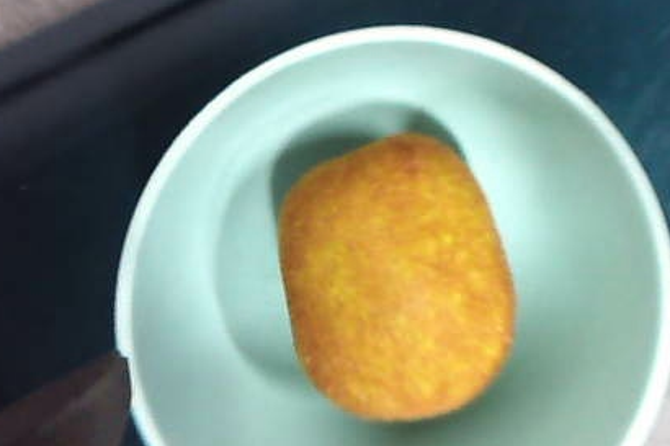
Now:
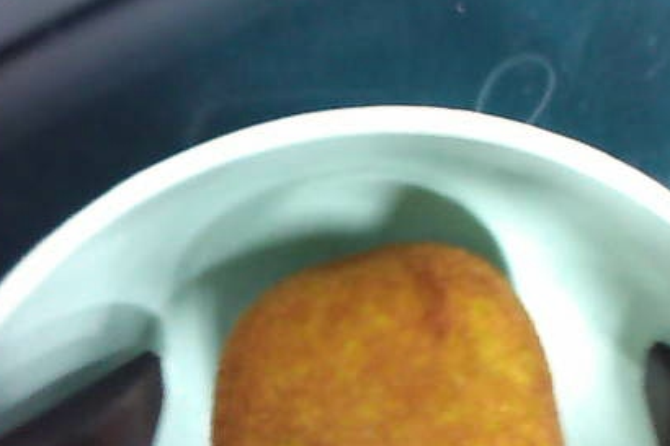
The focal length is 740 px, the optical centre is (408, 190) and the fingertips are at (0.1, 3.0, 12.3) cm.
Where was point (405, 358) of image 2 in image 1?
[394, 187]
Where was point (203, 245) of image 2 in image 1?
[265, 147]
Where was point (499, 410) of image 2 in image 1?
[455, 214]
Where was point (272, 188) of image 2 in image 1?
[307, 103]
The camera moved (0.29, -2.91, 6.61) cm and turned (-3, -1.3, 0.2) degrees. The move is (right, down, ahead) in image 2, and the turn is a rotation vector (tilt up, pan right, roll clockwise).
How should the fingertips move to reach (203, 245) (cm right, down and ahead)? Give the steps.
Match in image 1: (265, 147)
Lens distortion: small
Without the rotation = (265, 147) rotated by (3, 1.3, -0.2) degrees = (282, 109)
Parallax in y = 109 - 245 = -136 px
Pixels from centre = 109 - 190 = -81 px
Depth = (focal length × move down - pixels from centre × move ahead) / parallax = (740 × (-2.91) - (-81) × 6.61) / (-136) = (-2153.4 - (-535.41)) / (-136) = -1617.99 / (-136) = 11.9 cm
Right of the camera = (x - centre x) × depth / focal length = (203 - 408) × 11.9 / 740 = -3.3 cm
Down from the camera = (y - centre y) × depth / focal length = (245 - 190) × 11.9 / 740 = 0.9 cm
Offset = (right, down, depth) - fingertips = (-3.3, 0.9, 11.9) - (0.1, 3.0, 12.3) = (-3.4, -2.1, -0.4) cm
If I closed now, would that point be between the fingertips? no
